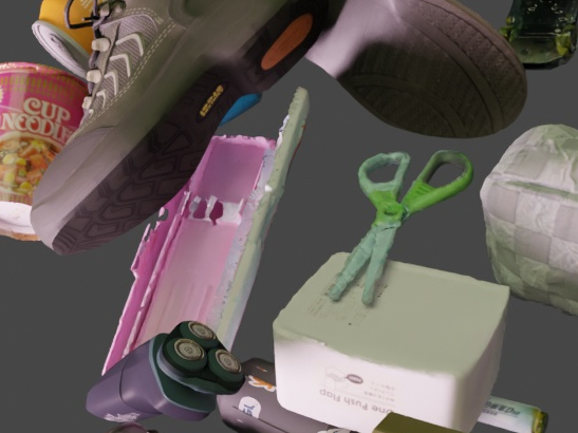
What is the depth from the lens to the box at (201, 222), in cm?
62.3
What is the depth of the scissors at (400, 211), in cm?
56.7
